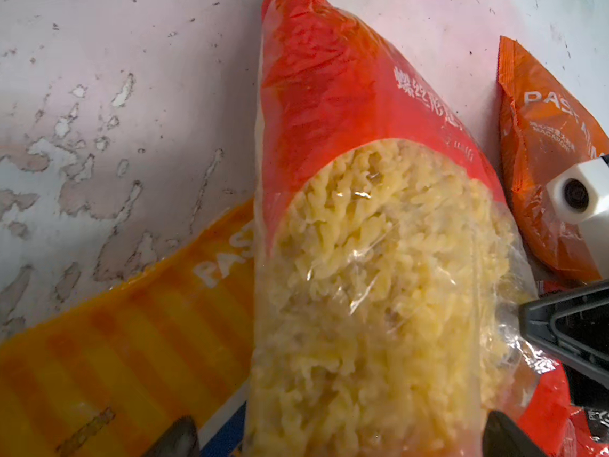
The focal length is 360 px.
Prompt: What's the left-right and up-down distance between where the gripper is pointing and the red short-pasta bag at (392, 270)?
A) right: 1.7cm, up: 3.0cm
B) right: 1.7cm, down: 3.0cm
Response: A

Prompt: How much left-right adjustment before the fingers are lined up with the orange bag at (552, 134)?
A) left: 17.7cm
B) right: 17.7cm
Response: B

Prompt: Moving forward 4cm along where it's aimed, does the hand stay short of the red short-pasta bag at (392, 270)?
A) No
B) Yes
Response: A

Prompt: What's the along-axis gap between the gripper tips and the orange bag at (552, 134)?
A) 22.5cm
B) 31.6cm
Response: A

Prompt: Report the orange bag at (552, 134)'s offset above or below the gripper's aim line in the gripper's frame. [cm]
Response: up: 1.6cm

